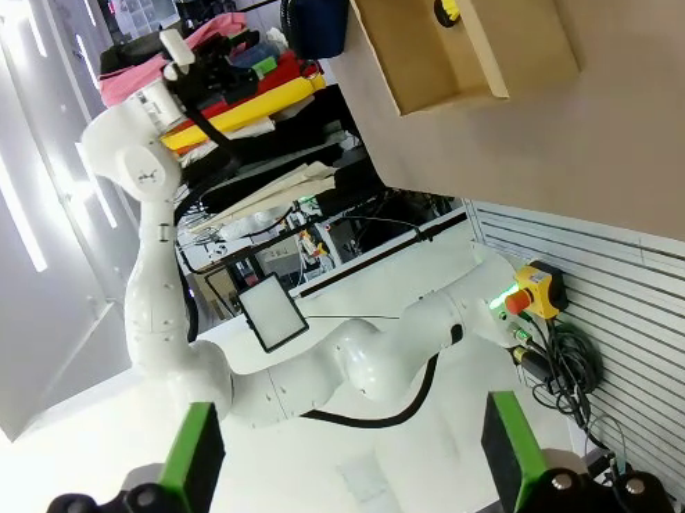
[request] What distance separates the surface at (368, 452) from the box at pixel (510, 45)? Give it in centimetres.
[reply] Straight line: 210.2 cm.
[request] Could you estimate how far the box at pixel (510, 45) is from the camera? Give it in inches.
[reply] Depth: 14.1 in.
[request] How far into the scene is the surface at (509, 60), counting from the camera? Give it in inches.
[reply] Depth: 14.2 in.
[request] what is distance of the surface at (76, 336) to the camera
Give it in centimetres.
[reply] Roughly 310.6 cm.
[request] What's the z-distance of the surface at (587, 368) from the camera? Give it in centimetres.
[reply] It's 81.5 cm away.
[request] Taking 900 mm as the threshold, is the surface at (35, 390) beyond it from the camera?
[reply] Yes
